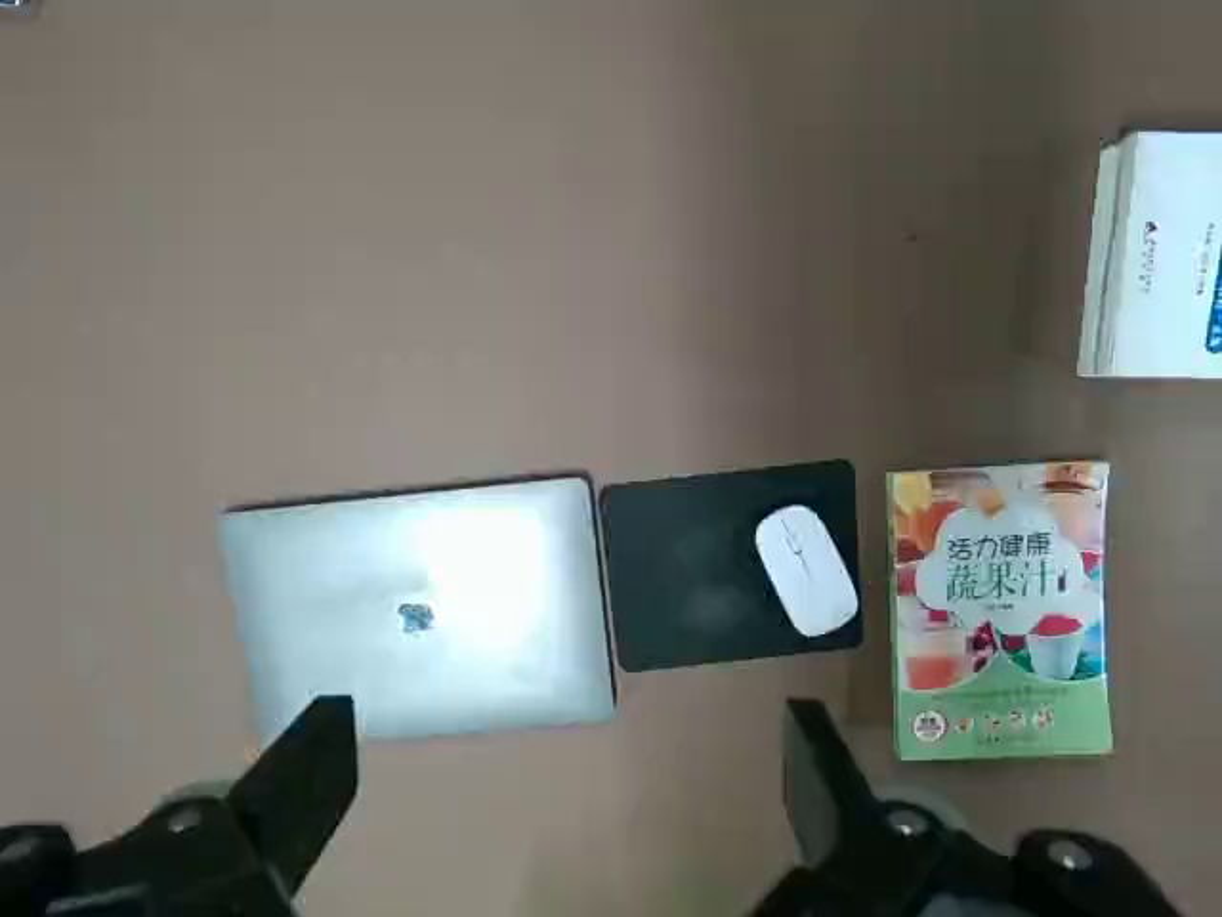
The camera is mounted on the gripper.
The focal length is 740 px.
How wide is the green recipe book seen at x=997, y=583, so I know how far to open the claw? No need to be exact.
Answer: 0.18 m
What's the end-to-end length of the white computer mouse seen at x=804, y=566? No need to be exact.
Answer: 0.11 m
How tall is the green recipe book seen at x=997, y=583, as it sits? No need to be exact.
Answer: 0.04 m
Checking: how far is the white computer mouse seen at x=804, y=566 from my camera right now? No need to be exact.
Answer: 0.59 m
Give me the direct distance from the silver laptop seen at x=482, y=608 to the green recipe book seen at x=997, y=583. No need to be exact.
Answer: 0.43 m
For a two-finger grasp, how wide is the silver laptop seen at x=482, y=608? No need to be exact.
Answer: 0.21 m
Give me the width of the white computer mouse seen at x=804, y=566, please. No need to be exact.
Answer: 0.06 m
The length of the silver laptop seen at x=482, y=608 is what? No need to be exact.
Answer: 0.31 m
